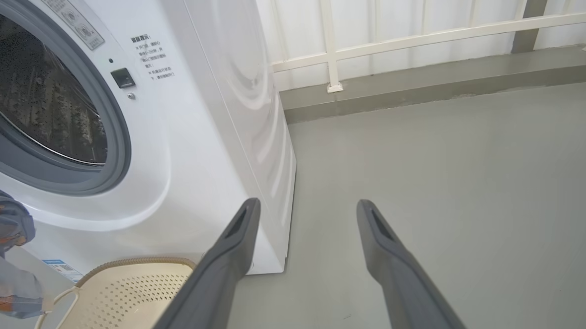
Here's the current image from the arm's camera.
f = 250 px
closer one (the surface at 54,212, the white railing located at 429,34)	The surface at 54,212
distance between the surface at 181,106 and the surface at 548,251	666 millimetres
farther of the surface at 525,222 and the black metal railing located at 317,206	No black metal railing in this image
